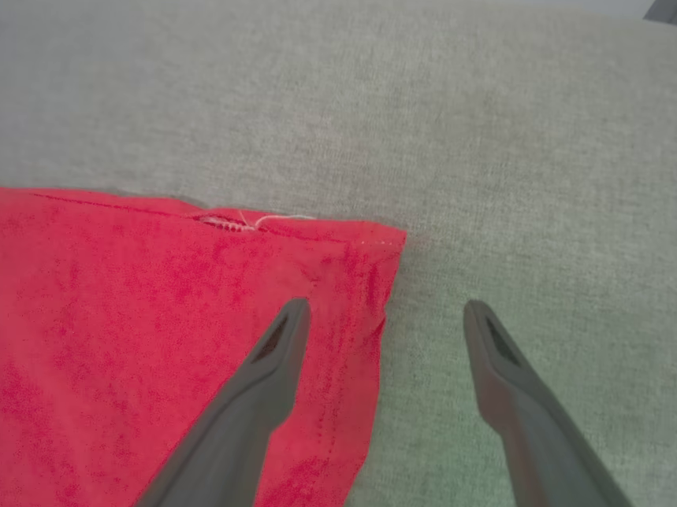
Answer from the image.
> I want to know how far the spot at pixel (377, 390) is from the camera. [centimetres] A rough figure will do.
14 cm
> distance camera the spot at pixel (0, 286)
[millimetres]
161 mm
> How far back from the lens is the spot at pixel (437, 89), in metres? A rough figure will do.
0.17 m
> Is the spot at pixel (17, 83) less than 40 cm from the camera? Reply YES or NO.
YES
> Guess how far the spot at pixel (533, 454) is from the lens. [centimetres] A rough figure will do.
7 cm
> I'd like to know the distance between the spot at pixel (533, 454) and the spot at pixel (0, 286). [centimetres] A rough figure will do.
19 cm
